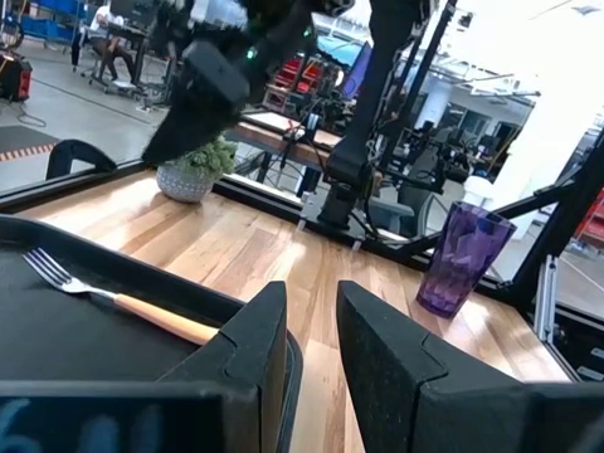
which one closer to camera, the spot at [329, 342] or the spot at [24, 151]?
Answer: Pretty sure it's the spot at [329, 342].
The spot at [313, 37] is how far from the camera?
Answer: It's 39.9 centimeters away.
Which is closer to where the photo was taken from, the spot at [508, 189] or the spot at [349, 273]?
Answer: Pretty sure it's the spot at [349, 273].
